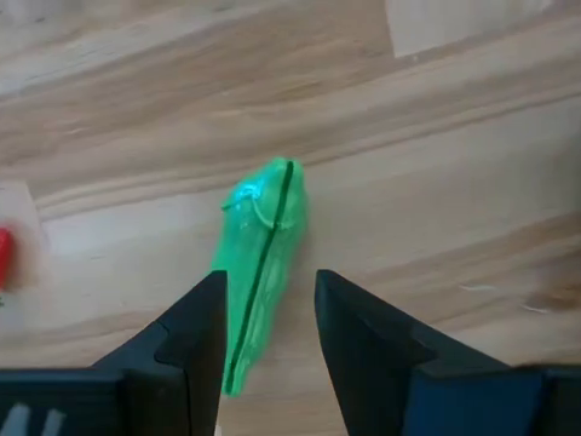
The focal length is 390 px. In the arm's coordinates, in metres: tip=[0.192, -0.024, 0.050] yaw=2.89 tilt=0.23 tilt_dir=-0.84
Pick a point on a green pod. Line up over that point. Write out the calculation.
Green pod: at (262, 267)
Where the gripper would land: (288, 243)
Gap right in the picture ≈ -0.010 m
Gap up in the picture ≈ -0.009 m
Picture right, in the arm's axes = (cos(yaw), sin(yaw)) = (cos(2.89), sin(2.89)) = (-0.969, 0.249)
Picture up, in the arm's axes = (-sin(yaw), cos(yaw)) = (-0.249, -0.969)
Move = gap right × picture right + gap up × picture up = -0.010 × (-0.969, 0.249) + (-0.009) × (-0.249, -0.969) = (0.012, 0.006) m
Goal = tip + move = (0.192, -0.024) + (0.012, 0.006) = (0.204, -0.018) m
Distance to move = √(0.012² + 0.006²) = 0.013 m
Lined up already (within 0.02 m)? 0.013 < 0.02, so yes
